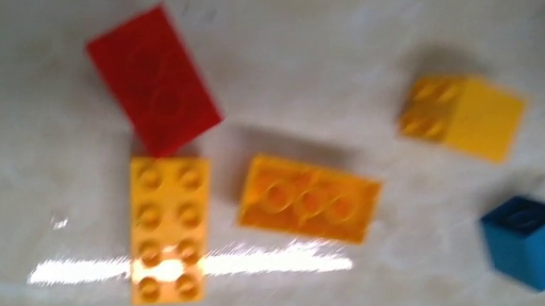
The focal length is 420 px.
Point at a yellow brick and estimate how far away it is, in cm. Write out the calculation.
Location: (170, 187)
Edges: (169, 158), (169, 302)
Apparent size = 302 - 158 = 144 px
True size ≈ 6.2 cm
Depth = focal length · true size / apparent size = 420 · 6.2 / 144 = 18.1 cm
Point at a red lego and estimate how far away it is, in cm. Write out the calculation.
Location: (144, 63)
Edges: (122, 24), (186, 142)
Apparent size = √((186 - 122)² + (142 - 24)²) = 134 px
True size ≈ 4.7 cm
Depth = focal length · true size / apparent size = 420 · 4.7 / 134 = 14.7 cm
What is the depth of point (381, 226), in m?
0.224
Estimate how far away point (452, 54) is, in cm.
20.8
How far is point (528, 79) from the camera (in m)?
0.224
